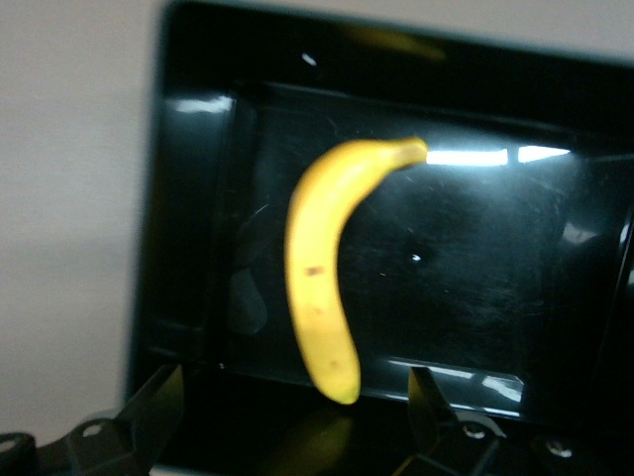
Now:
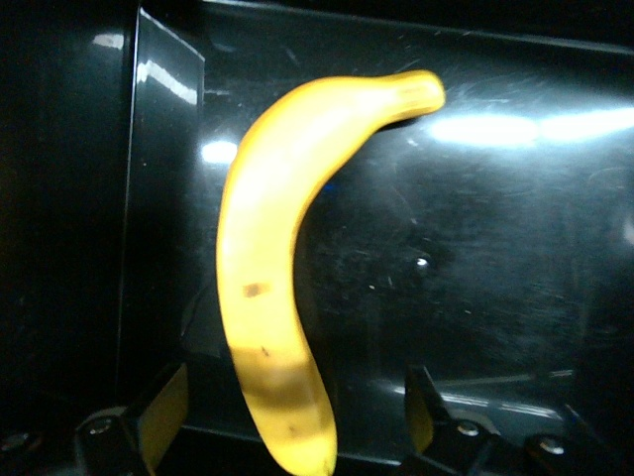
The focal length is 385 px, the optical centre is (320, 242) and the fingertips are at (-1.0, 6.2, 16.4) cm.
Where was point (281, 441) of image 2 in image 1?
[325, 371]
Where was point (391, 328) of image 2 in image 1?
[395, 302]
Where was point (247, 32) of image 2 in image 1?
[301, 105]
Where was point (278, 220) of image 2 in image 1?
[328, 228]
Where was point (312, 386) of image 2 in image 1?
[346, 336]
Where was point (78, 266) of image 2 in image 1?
[186, 260]
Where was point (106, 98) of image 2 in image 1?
[207, 148]
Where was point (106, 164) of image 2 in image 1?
[205, 191]
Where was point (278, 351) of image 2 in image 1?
[327, 311]
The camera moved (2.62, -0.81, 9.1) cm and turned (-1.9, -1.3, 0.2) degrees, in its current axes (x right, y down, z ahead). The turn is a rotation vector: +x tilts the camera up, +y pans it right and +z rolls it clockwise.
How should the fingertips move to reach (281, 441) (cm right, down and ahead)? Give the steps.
Same point in image 1: (325, 371)
Lens distortion: small
Corrected for the turn = (325, 371) rotated by (1.9, 1.3, -0.2) degrees = (334, 357)
Disparity in y = 357 - 441 = -84 px
Pixels from centre = 357 - 242 = 115 px
Depth = (focal length × move down - pixels from centre × move ahead) / disparity = (385 × (-0.81) - 115 × 9.1) / (-84) = (-311.85 - 1046.5) / (-84) = -1358.35 / (-84) = 16.2 cm
Right of the camera = (x - centre x) × depth / focal length = (281 - 320) × 16.2 / 385 = -1.6 cm
Down from the camera = (y - centre y) × depth / focal length = (441 - 242) × 16.2 / 385 = 8.4 cm
From the fingertips = (right, down, depth) - fingertips = (-1.6, 8.4, 16.2) - (-1.0, 6.2, 16.4) = (-0.6, 2.2, -0.2) cm
Between the fingers? no
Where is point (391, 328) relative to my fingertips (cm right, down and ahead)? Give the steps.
Same point in image 1: (395, 302)
Lens distortion: small
Corrected for the turn = (395, 302) rotated by (1.9, 1.3, -0.2) degrees = (404, 289)
Disparity in y = 289 - 328 = -39 px
Pixels from centre = 289 - 242 = 47 px
Depth = (focal length × move down - pixels from centre × move ahead) / disparity = (385 × (-0.81) - 47 × 9.1) / (-39) = (-311.85 - 427.7) / (-39) = -739.55 / (-39) = 19.0 cm
Right of the camera = (x - centre x) × depth / focal length = (391 - 320) × 19.0 / 385 = 3.5 cm
Down from the camera = (y - centre y) × depth / focal length = (328 - 242) × 19.0 / 385 = 4.2 cm
From the fingertips = (right, down, depth) - fingertips = (3.5, 4.2, 19.0) - (-1.0, 6.2, 16.4) = (4.5, -2.0, 2.6) cm
Between the fingers? no
